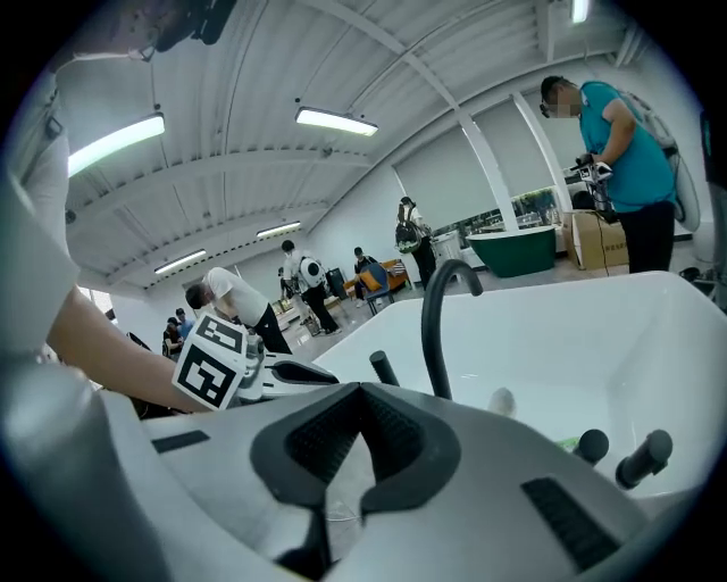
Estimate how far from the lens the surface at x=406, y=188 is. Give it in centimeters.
Its depth is about 296.1 centimeters.
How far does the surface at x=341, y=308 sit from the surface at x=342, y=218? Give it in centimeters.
Roughly 227.1 centimeters.
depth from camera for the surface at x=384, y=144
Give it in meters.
Somewhere near 2.470 meters.
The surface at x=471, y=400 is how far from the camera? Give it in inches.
It's about 24.9 inches away.
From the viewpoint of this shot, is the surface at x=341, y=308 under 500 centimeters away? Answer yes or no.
yes
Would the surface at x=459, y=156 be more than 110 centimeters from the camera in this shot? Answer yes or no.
yes
